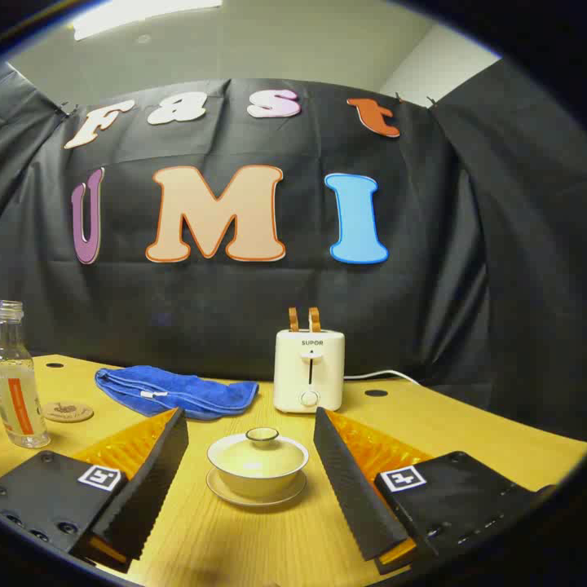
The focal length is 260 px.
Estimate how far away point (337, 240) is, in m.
0.693
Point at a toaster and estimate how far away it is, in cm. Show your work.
Pixel: (308, 371)
Endpoints: (274, 360), (344, 362)
Apparent span = √((344 − 274)² + (362 − 360)²) = 70 px
Real span ≈ 13.2 cm
Depth = focal length × real span ÷ apparent span = 260 × 13.2 ÷ 70 = 49.0 cm
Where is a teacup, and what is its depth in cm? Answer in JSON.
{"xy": [258, 466], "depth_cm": 17.7}
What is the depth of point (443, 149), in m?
0.665
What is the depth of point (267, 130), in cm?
72.3
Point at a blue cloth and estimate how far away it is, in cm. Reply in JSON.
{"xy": [174, 391], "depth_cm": 47.0}
